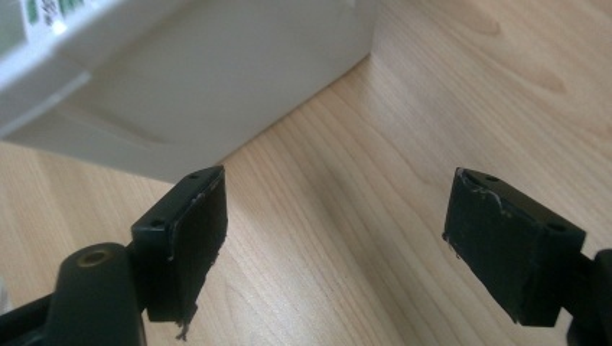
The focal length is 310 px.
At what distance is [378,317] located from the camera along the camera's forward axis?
16.7 cm

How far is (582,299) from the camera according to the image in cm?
6.4

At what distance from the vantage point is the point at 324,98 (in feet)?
0.650

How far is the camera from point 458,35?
0.194 metres

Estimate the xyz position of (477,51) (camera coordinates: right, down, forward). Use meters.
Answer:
(0.105, -0.074, 0.190)

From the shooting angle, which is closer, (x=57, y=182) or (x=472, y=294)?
(x=472, y=294)

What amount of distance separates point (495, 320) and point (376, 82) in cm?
14.7

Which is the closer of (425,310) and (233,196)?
(425,310)

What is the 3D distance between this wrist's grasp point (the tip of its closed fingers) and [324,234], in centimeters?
7.4

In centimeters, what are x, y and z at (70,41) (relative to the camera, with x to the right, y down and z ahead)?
(-5.7, -3.2, 7.5)

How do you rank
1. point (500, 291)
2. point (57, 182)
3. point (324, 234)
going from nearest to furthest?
point (500, 291), point (324, 234), point (57, 182)

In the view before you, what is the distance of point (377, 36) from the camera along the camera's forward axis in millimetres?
202

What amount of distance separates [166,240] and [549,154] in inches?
7.78

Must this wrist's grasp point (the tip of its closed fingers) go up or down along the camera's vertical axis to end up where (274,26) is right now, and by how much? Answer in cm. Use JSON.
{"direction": "up", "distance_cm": 6.3}

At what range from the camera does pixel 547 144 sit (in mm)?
174

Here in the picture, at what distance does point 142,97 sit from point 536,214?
0.394ft

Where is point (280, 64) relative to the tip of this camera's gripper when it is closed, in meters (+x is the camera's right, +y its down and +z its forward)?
(-0.020, -0.056, 0.031)

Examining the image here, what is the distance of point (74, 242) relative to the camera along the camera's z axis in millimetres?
202

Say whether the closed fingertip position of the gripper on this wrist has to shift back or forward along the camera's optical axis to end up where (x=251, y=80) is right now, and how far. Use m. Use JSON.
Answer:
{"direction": "forward", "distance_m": 0.028}

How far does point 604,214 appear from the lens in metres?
0.163

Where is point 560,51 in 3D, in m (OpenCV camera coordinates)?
(0.150, -0.072, 0.183)

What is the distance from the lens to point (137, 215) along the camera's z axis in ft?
0.655

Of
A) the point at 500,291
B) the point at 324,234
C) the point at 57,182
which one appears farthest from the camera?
the point at 57,182

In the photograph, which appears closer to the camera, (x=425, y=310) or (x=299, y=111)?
(x=425, y=310)

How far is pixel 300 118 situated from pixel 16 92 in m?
0.139

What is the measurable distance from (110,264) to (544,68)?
23.0cm

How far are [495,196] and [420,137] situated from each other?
4.41 inches
